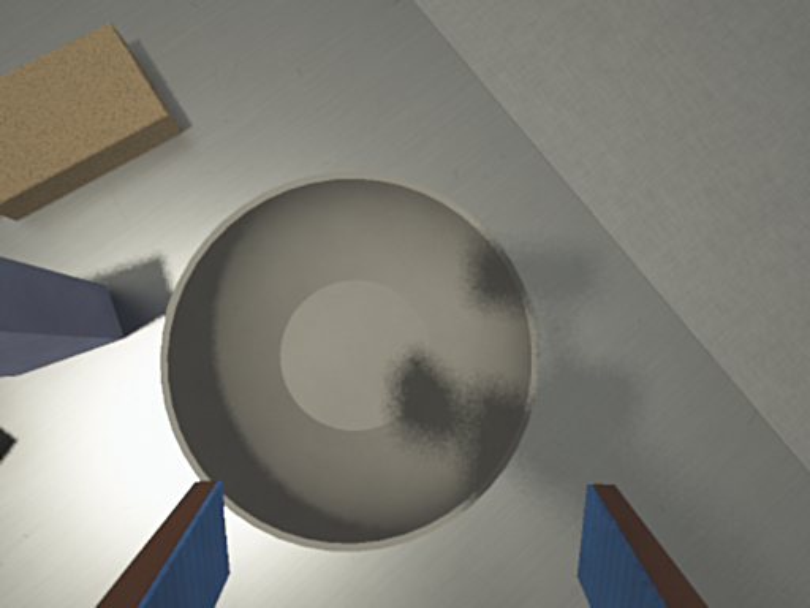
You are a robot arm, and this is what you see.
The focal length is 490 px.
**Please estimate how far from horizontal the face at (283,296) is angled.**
36°

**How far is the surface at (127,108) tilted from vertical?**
90°

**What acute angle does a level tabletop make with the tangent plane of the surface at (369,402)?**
0°

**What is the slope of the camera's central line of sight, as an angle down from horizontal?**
82°

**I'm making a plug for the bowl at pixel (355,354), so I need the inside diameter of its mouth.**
180 mm

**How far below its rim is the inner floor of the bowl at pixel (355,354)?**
68 mm

